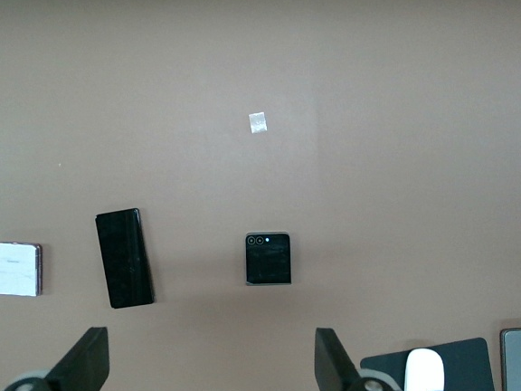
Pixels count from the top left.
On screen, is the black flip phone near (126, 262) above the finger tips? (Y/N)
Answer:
Y
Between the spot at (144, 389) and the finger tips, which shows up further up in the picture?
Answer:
The finger tips
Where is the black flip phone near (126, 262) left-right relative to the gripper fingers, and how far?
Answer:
Left: 16.5 cm
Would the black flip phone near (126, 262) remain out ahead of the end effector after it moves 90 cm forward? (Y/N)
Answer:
N
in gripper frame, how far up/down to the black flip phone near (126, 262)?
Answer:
Down: 6.8 cm
